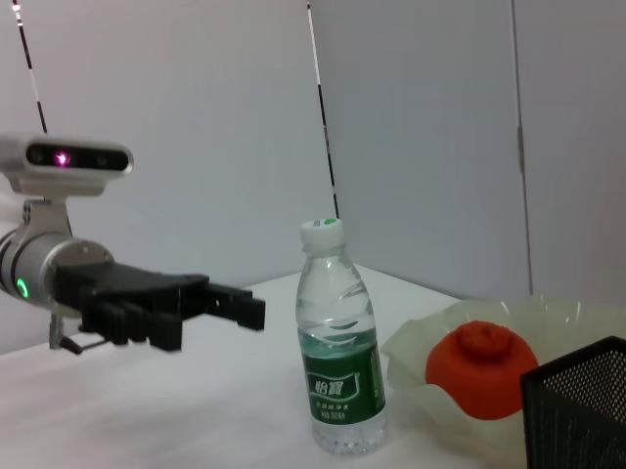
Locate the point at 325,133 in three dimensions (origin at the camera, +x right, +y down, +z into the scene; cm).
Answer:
(0.9, -16.7, 96.0)

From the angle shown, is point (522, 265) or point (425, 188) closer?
point (522, 265)

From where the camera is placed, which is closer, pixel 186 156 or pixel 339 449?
pixel 339 449

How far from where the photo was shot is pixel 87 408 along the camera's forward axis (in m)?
0.595

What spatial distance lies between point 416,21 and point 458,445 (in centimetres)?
48.6

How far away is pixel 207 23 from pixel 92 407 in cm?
55.1

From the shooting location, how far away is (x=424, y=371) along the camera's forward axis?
0.504 meters

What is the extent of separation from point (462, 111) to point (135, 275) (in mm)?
424

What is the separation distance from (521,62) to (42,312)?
0.690 m

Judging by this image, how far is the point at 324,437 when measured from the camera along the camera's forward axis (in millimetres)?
457

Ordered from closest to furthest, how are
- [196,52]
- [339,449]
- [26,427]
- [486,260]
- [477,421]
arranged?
[477,421] → [339,449] → [26,427] → [486,260] → [196,52]

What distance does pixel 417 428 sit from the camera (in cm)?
47.7

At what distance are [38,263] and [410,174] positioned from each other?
1.637 ft

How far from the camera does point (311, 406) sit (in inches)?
18.21

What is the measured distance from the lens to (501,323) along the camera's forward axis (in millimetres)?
559

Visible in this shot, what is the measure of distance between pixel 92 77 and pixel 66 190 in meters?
0.434

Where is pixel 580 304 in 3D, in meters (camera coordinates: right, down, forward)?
(0.234, 0.061, 0.537)

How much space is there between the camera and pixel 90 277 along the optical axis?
386 mm

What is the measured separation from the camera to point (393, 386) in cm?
44.9

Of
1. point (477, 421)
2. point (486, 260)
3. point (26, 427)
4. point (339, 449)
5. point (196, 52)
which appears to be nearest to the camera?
point (477, 421)

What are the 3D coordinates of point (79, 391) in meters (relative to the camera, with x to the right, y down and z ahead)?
(-0.257, 0.166, 0.640)

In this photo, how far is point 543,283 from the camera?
621 mm

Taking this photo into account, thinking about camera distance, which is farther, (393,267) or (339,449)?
(393,267)
